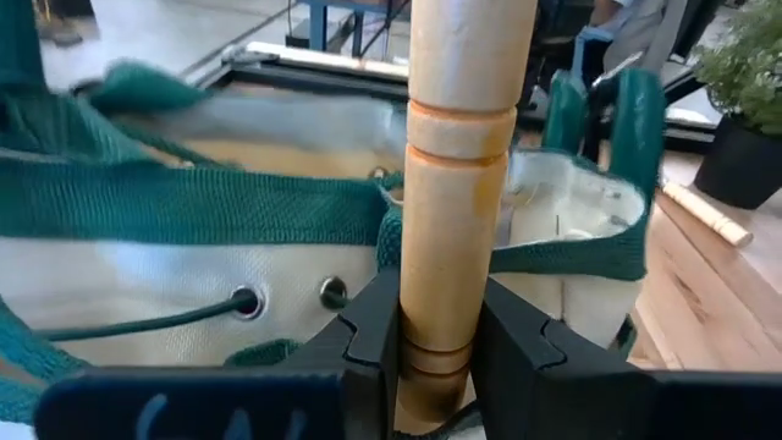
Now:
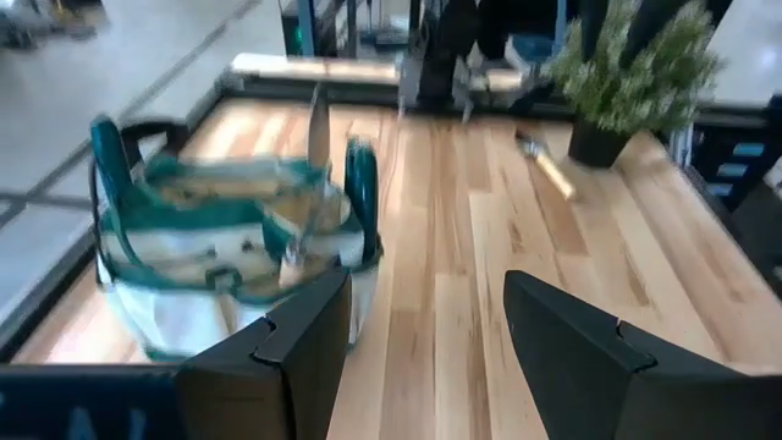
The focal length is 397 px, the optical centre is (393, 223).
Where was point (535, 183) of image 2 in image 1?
[675, 220]
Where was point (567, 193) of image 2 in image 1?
[735, 234]
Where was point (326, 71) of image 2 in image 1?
[360, 64]
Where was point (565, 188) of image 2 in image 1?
[728, 227]
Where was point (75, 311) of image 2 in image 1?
out of view
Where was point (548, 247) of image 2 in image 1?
[746, 316]
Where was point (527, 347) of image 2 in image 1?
on the gripper
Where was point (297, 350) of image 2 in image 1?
on the gripper
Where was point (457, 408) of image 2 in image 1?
out of view
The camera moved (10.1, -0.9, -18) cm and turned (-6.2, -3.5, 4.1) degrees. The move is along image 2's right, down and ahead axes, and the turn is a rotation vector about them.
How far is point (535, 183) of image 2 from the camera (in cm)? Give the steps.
Same point in image 1: (675, 220)
Lens distortion: small
Without the rotation = (675, 220) rotated by (6.2, 3.5, -4.1) degrees = (714, 153)
Parallax in x = 714 - 535 = 179 px
Pixels from centre = 714 - 393 = 321 px
Depth = (focal length * move right - pixels from centre * move ahead) / parallax = (397 * 10.1 - 321 * (-18)) / 179 = (4009.7 - (-5778)) / 179 = 9787.7 / 179 = 54.7 cm
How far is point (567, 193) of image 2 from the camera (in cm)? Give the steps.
Same point in image 1: (735, 234)
Lens distortion: small
Without the rotation = (735, 234) rotated by (6.2, 3.5, -4.1) degrees = (780, 163)
Parallax in x = 780 - 567 = 213 px
Pixels from centre = 780 - 393 = 387 px
Depth = (focal length * move right - pixels from centre * move ahead) / parallax = (397 * 10.1 - 387 * (-18)) / 213 = (4009.7 - (-6966)) / 213 = 10975.7 / 213 = 51.5 cm
